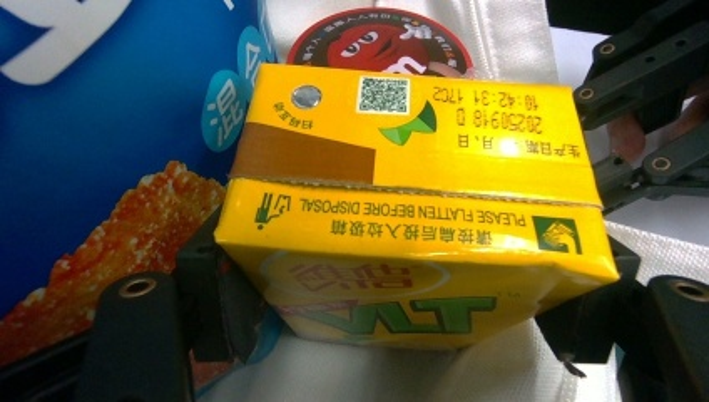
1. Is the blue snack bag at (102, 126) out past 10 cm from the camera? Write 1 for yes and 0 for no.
0
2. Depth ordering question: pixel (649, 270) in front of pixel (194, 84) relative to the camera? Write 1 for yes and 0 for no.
0
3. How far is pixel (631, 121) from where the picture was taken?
Pixel (631, 121) lies at roughly 16.4 cm from the camera.
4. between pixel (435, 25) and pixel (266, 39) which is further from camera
Between pixel (435, 25) and pixel (266, 39), the more distant from the lens is pixel (435, 25).
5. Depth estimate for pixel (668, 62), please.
Pixel (668, 62) appears at a camera distance of 13.4 cm.
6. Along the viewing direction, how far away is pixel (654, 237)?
From where the picture was taken, pixel (654, 237) is about 9.6 cm away.
